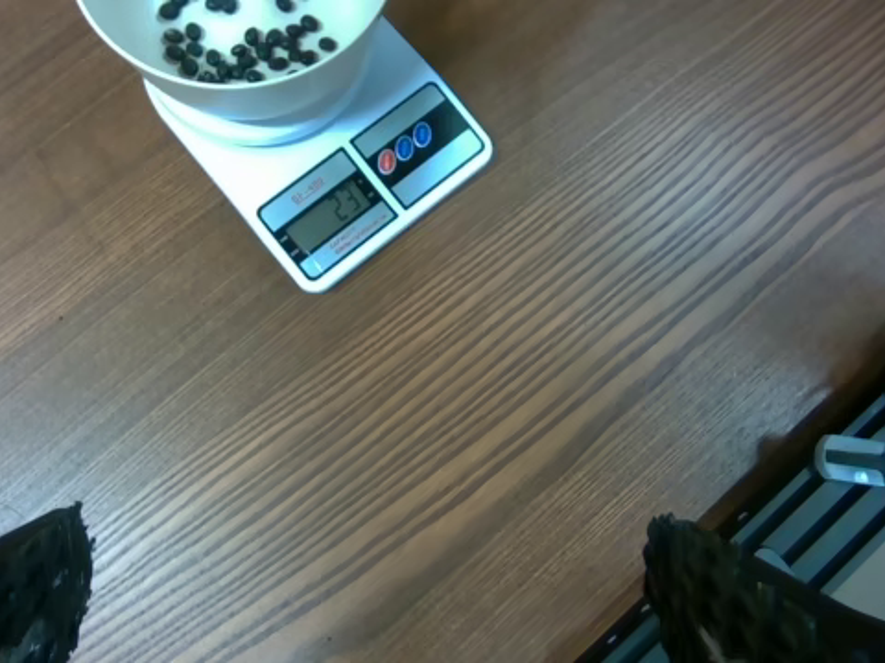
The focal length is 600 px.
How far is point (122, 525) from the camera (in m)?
0.346
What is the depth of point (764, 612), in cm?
7.1
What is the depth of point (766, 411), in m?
0.370
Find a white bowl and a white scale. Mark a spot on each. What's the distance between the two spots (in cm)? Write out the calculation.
White bowl: pixel (295, 98), depth ≈ 30.9 cm
White scale: pixel (329, 192), depth ≈ 36.2 cm
Difference in the image plane ≈ 3.9 cm
Depth difference = 36.2 - 30.9 = 5.3 cm
Distance = √(difference in the image plane² + depth difference²) = √(3.9² + 5.3²) = 6.6 cm
